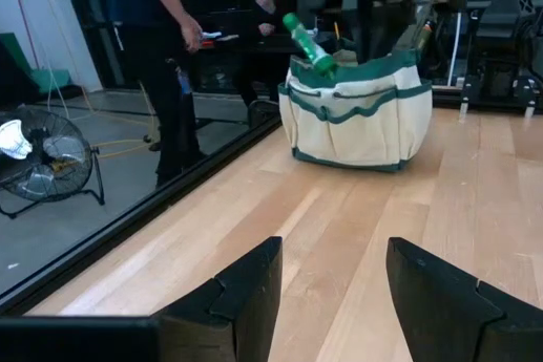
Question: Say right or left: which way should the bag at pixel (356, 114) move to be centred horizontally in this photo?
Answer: Left

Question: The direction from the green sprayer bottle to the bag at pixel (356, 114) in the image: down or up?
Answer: Down

